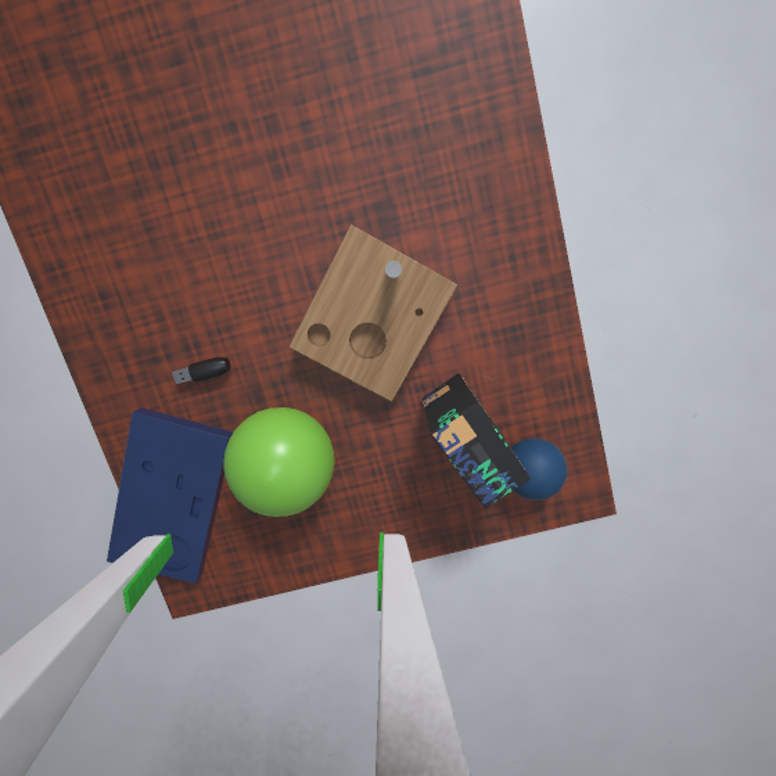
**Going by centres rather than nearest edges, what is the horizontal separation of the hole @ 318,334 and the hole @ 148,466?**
5.8 inches

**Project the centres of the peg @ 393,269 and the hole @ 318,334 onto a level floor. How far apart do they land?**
2.3 inches

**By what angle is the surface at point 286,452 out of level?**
35°

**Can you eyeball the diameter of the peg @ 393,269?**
0.3 inches

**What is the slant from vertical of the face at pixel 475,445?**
90°

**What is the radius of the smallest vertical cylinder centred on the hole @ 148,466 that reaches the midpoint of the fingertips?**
5.7 inches

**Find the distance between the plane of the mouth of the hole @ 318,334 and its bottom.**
0.3 inches

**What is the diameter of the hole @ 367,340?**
0.9 inches

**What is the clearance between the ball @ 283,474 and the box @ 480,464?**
2.4 inches

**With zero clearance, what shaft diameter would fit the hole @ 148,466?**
0.3 inches

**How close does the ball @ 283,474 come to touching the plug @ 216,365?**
1.4 inches

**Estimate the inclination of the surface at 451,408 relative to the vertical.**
0°

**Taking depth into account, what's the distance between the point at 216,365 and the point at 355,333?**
3.6 inches

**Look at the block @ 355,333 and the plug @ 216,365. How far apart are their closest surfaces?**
1.8 inches

